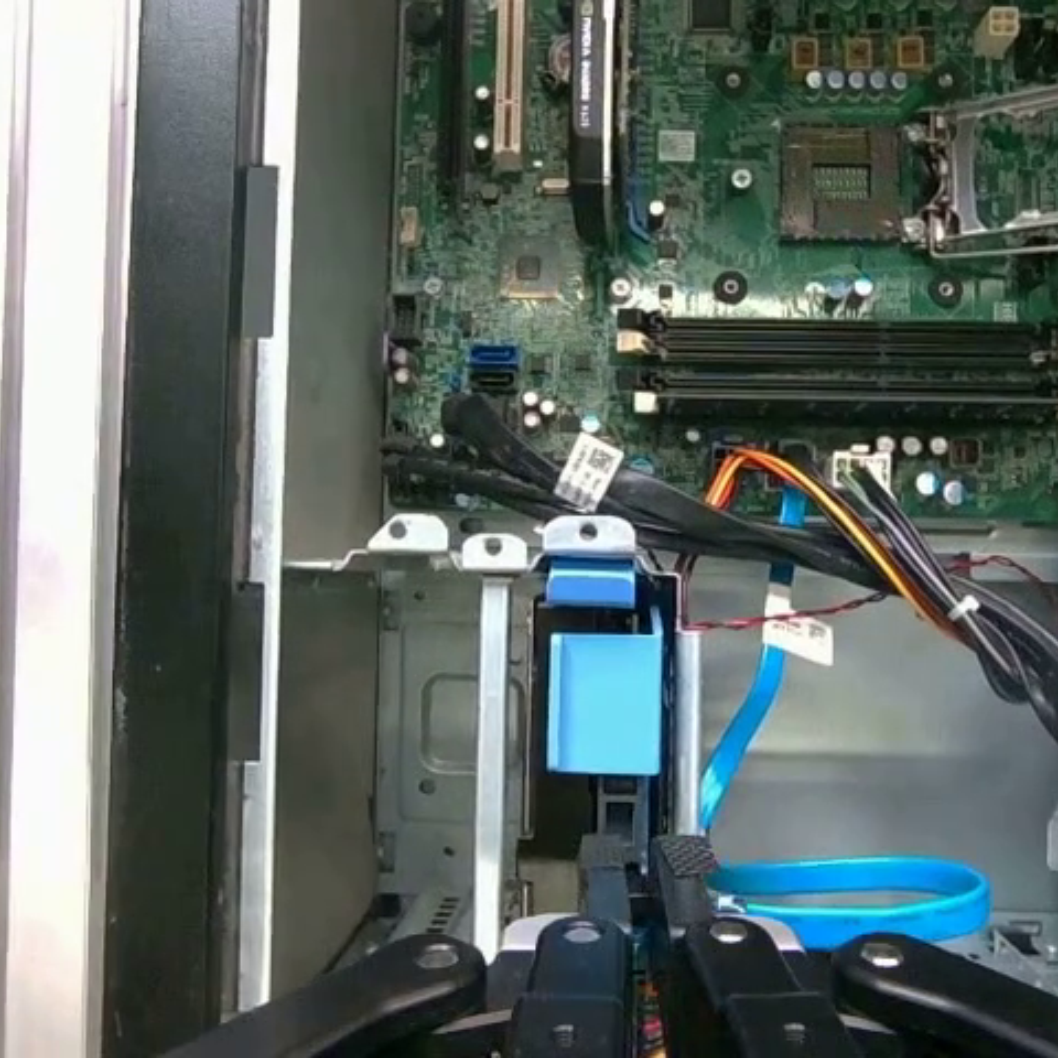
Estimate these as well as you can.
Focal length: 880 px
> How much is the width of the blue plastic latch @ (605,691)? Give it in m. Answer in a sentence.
The real-world width of the blue plastic latch @ (605,691) is close to 0.021 metres.
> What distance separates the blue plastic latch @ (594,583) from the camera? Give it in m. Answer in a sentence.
The camera sees the blue plastic latch @ (594,583) at a depth of 0.160 metres.
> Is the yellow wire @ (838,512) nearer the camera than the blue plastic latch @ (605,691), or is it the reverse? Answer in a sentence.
Between the yellow wire @ (838,512) and the blue plastic latch @ (605,691), the lens is nearest to the blue plastic latch.
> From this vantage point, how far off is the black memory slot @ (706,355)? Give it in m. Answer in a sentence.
The camera is separated from the black memory slot @ (706,355) by 0.297 metres.
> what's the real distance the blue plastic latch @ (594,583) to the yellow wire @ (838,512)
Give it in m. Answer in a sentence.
The straight-line distance between the blue plastic latch @ (594,583) and the yellow wire @ (838,512) is 0.118 metres.
